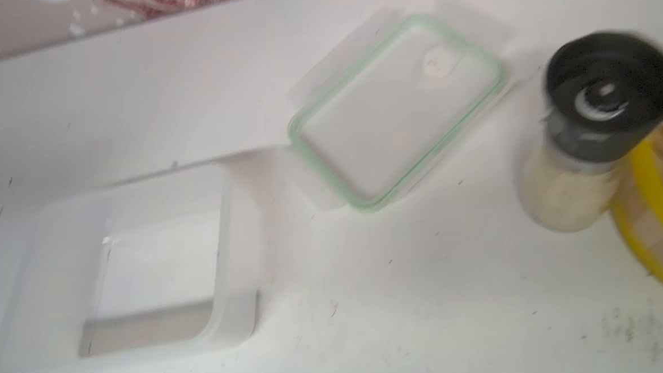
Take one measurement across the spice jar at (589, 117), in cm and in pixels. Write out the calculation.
Actual size ≈ 13.6 cm
Edges: (528, 212), (641, 40)
Size in pixels = √((641 - 528)² + (212 - 40)²) = 206 px
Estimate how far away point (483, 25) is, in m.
0.406
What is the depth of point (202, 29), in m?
0.513
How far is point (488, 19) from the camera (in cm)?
40.7
